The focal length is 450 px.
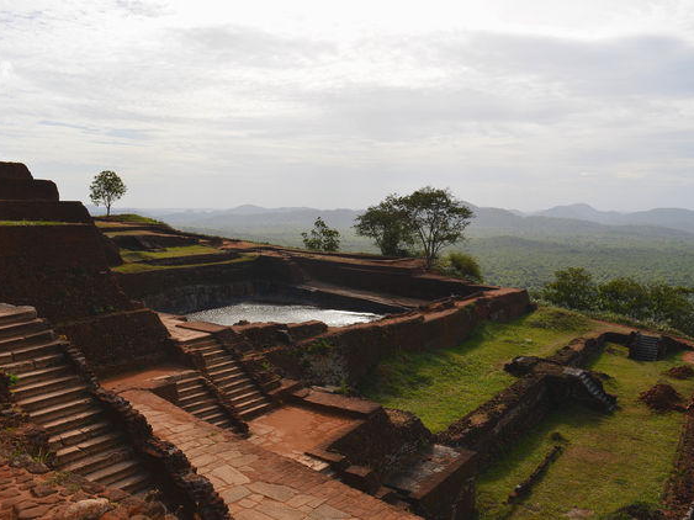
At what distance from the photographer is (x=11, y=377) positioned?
22.0ft

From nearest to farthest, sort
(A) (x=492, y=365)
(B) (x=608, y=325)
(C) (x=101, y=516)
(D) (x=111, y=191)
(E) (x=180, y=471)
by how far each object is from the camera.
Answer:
(C) (x=101, y=516), (E) (x=180, y=471), (A) (x=492, y=365), (B) (x=608, y=325), (D) (x=111, y=191)

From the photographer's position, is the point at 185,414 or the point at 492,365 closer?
the point at 185,414

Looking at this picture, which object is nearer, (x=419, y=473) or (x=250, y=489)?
(x=250, y=489)

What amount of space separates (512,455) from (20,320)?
11.4 metres

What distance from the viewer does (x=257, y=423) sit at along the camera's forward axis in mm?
9613

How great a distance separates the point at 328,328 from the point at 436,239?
2259 cm

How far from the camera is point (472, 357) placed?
18517 millimetres

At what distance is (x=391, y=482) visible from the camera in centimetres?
893

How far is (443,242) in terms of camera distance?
36335 millimetres

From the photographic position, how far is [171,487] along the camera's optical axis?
612 cm

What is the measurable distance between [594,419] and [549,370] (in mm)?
2149

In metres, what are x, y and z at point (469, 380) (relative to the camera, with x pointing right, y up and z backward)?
(4.30, -4.24, -15.87)

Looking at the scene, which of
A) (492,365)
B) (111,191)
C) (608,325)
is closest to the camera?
(492,365)

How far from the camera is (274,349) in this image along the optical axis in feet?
41.6

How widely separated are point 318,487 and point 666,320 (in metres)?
32.1

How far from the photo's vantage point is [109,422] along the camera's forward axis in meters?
6.85

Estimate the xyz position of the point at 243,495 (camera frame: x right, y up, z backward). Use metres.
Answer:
(-1.42, -3.25, -6.25)

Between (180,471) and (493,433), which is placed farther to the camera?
(493,433)

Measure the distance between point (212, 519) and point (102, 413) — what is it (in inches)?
101

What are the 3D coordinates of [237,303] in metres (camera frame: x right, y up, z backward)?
(-6.29, -2.53, -26.13)

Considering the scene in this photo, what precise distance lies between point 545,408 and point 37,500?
14154mm

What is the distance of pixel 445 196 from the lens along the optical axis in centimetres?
3534
